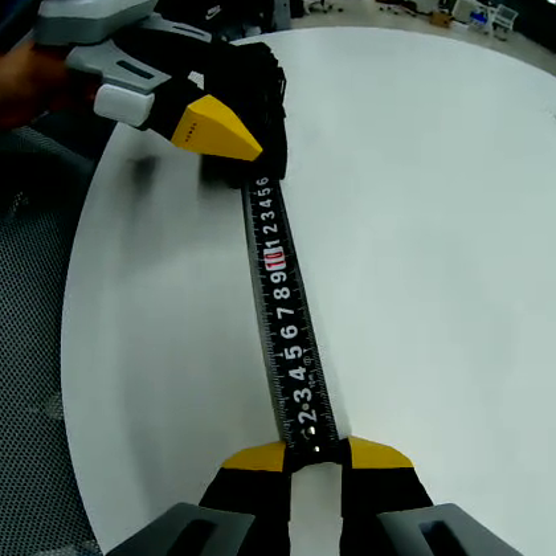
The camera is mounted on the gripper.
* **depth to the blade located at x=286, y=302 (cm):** 12.4
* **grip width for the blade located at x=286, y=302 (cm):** 2.3
